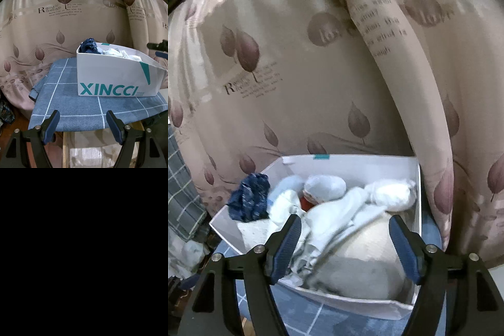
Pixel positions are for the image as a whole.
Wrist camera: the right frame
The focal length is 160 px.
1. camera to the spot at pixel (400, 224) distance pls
About 9.4 cm
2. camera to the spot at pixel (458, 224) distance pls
About 35.0 cm
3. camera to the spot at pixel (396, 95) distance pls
About 21.9 cm
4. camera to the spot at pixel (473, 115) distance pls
About 21.8 cm
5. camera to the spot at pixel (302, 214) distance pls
About 20.5 cm
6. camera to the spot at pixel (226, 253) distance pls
About 27.8 cm
